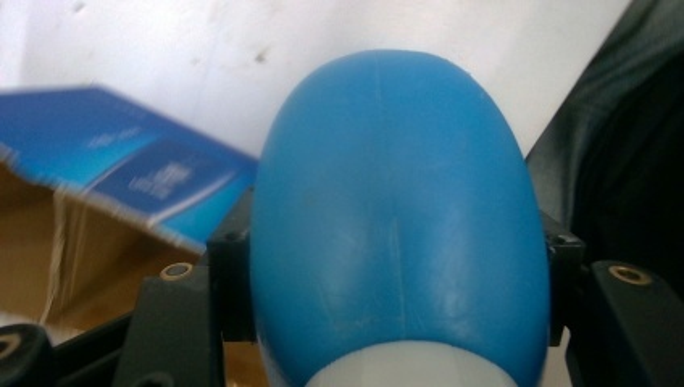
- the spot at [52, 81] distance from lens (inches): 12.3
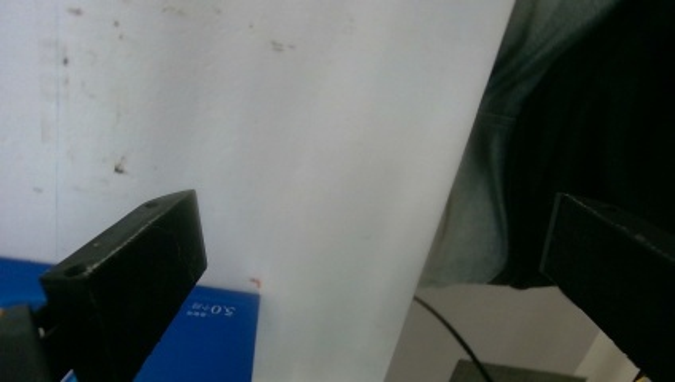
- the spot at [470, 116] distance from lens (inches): 11.0
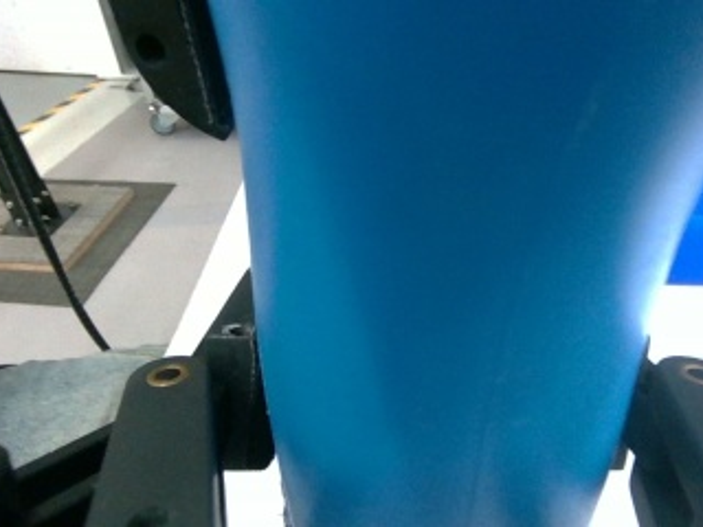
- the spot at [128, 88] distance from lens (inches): 104.9
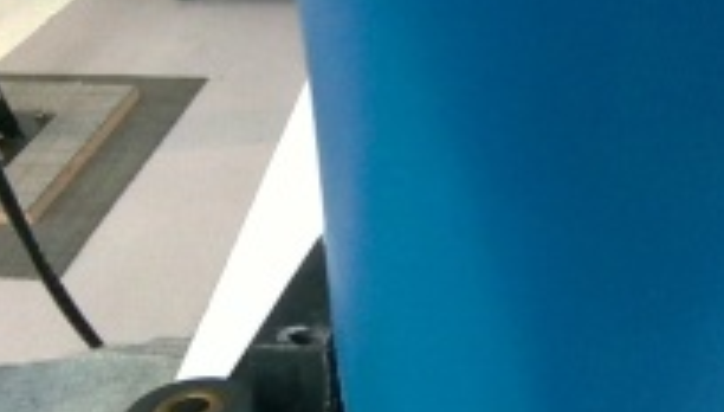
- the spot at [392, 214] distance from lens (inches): 2.0
